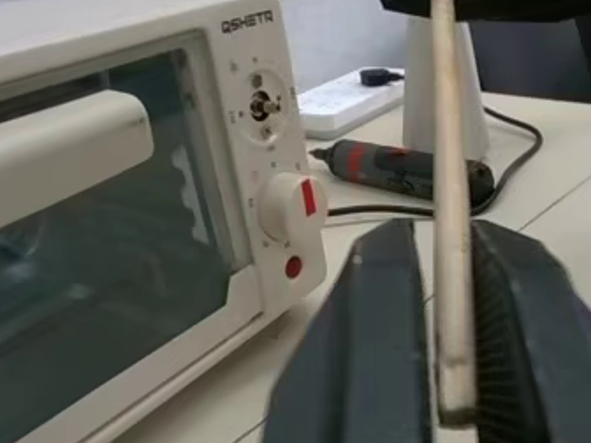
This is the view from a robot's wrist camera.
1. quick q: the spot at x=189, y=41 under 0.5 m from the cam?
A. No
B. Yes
B.
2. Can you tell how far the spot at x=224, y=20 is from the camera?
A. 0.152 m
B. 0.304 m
B.
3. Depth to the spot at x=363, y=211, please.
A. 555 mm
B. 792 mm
A.
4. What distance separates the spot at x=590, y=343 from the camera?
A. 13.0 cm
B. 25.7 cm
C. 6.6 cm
C.
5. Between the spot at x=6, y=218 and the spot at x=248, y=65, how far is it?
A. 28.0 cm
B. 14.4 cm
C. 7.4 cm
B.
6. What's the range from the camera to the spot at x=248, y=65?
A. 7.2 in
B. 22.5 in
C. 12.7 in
C.
